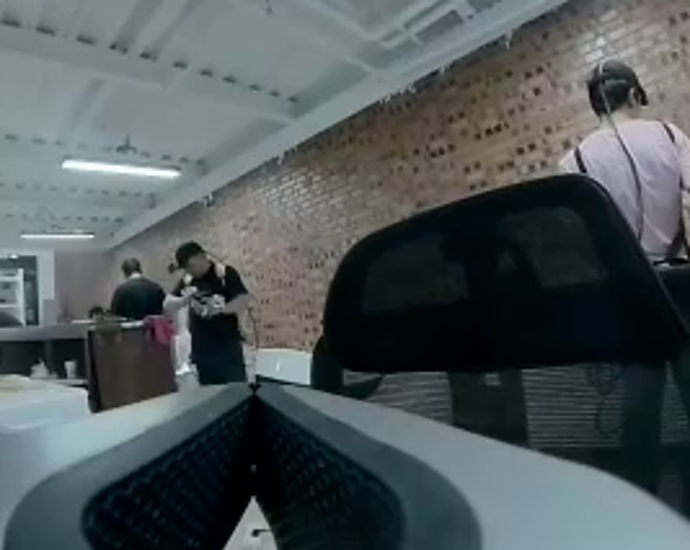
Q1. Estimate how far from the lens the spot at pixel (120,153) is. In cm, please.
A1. 353.3 centimeters from the camera.

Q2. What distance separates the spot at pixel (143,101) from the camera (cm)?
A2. 276.6 centimeters.

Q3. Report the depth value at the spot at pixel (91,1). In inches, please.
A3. 61.2 inches, roughly.

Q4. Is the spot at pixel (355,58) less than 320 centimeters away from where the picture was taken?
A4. Yes.

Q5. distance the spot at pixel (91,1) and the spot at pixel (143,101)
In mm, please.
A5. My estimate is 1246 millimeters.

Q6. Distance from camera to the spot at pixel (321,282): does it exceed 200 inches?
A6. No.

